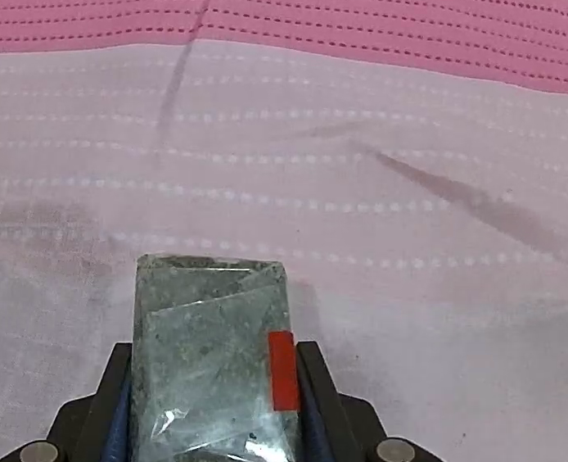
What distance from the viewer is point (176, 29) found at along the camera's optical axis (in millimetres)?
233

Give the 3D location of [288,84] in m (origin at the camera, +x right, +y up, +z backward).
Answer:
(0.003, 0.060, -0.204)

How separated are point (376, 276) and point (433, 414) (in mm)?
44

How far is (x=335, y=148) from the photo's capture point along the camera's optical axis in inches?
7.12

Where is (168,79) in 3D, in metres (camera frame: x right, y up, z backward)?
(-0.048, 0.065, -0.205)

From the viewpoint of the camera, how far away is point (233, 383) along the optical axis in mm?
99

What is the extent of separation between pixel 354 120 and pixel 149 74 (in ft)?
0.299

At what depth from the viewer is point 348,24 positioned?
0.805 ft

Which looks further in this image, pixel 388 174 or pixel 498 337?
pixel 388 174

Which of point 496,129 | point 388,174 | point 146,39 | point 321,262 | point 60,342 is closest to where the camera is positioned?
point 60,342

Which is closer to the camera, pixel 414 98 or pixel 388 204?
pixel 388 204

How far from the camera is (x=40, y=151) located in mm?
174

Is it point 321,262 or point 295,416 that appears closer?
point 295,416

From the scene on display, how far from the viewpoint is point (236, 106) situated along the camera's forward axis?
19.4 centimetres

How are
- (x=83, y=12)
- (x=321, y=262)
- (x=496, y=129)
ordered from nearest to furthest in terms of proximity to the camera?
(x=321, y=262)
(x=496, y=129)
(x=83, y=12)

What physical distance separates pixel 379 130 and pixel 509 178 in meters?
0.054

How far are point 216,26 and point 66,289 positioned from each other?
0.158m

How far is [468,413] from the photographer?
0.121 metres

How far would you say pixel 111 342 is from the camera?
0.420 ft

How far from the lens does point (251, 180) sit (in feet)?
0.555

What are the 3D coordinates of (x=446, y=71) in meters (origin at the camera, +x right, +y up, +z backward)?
(0.079, 0.075, -0.225)

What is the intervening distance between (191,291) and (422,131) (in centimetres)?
12.2
